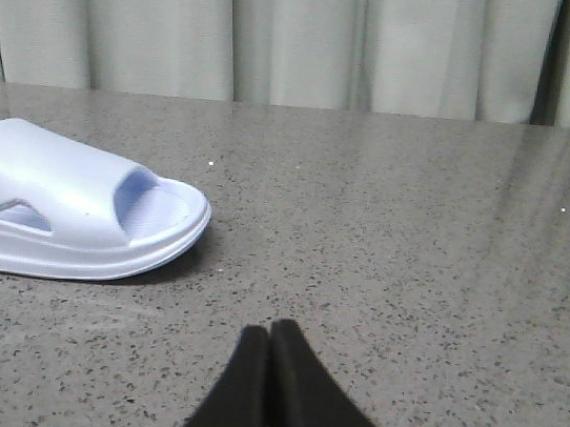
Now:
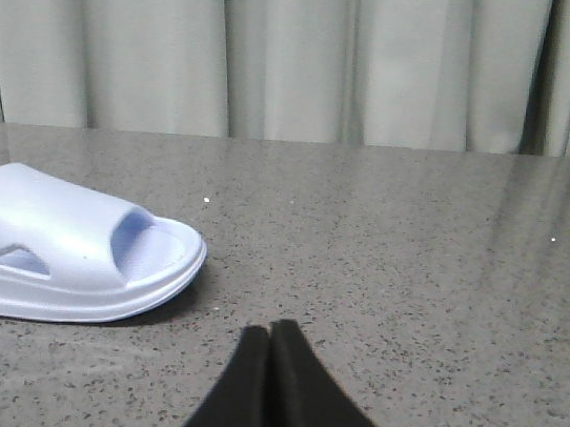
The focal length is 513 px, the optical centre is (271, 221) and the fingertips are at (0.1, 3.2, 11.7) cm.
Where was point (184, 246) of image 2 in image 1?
[188, 208]
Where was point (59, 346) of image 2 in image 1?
[61, 303]
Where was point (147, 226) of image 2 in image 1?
[151, 186]
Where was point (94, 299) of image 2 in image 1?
[96, 257]
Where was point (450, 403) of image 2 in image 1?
[456, 368]
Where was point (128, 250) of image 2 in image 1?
[132, 210]
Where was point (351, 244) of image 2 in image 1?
[358, 210]
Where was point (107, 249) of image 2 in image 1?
[110, 208]
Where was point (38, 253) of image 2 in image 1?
[40, 210]
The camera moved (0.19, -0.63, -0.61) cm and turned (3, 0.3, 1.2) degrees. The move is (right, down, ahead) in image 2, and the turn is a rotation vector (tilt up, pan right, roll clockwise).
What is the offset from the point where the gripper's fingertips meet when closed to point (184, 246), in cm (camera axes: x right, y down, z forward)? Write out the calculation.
Same point in image 1: (188, 208)
Lens distortion: small
With the camera's turn undone = (188, 208) rotated by (-3, -0.3, -1.2) degrees = (185, 237)
Disparity in y = 237 − 246 = -9 px, too small to triangulate
Depth by eye ≈ 29.8 cm
Right of the camera = (x − centre x) × depth ÷ focal length = (184 − 271) × 29.8 ÷ 513 = -5.1 cm
Down from the camera = (y − centre y) × depth ÷ focal length = (246 − 221) × 29.8 ÷ 513 = 1.5 cm
Offset = (right, down, depth) − fingertips = (-5.1, 1.5, 29.8) − (0.1, 3.2, 11.7) = (-5.2, -1.7, 18.1) cm
Is that point where the fingertips would close? no
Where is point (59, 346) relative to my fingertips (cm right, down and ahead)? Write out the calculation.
Same point in image 1: (61, 303)
Lens distortion: small, but the point shifts too little to triangulate reliably
Depth by eye ≈ 25.4 cm
Right of the camera = (x − centre x) × depth ÷ focal length = (59 − 271) × 25.4 ÷ 513 = -10.5 cm
Down from the camera = (y − centre y) × depth ÷ focal length = (346 − 221) × 25.4 ÷ 513 = 6.2 cm
Offset = (right, down, depth) − fingertips = (-10.5, 6.2, 25.4) − (0.1, 3.2, 11.7) = (-10.6, 3.0, 13.7) cm
Is that point where the fingertips would close? no
